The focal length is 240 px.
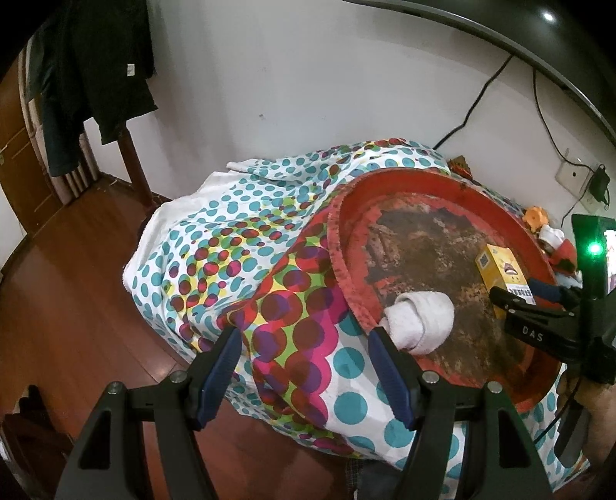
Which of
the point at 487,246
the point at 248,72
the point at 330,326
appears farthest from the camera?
the point at 248,72

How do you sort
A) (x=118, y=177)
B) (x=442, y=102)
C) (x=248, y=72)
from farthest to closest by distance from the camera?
(x=118, y=177) > (x=248, y=72) > (x=442, y=102)

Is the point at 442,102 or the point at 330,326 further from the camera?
the point at 442,102

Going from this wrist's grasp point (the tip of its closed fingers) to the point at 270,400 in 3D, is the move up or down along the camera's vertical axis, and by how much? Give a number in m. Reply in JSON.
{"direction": "down", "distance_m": 0.098}

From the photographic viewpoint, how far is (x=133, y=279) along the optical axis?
356mm

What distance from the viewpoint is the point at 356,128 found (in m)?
0.463

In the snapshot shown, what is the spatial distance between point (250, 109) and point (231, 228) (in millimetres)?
402

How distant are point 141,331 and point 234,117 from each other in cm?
86.4

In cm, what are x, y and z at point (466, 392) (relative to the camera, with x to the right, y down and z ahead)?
(6.1, 4.7, 6.3)

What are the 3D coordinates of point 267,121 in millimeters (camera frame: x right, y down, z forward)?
(-98, -390, 552)

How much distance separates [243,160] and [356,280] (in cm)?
64.4

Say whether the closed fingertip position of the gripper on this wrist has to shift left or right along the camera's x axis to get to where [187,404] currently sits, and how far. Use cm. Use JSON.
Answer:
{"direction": "left", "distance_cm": 3.8}

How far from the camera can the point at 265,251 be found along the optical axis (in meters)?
0.347

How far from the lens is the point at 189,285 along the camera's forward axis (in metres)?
0.337

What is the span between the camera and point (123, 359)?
0.691 metres

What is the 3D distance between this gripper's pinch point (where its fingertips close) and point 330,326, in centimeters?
5.8

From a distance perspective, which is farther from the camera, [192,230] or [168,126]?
[168,126]

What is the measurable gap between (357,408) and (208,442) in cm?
73.0

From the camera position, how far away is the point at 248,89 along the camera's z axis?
0.494 metres

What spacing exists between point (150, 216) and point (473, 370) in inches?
43.06

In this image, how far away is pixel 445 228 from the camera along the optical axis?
27.1 centimetres

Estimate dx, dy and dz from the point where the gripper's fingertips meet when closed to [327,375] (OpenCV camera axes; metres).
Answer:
(0.017, 0.045, 0.028)

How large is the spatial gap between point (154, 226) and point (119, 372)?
2.286 feet

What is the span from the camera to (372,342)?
10.6cm

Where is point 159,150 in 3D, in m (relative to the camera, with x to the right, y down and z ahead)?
(-0.673, -0.535, 0.859)

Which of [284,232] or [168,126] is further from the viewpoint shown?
[168,126]

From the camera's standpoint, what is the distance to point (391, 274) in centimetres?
21.9
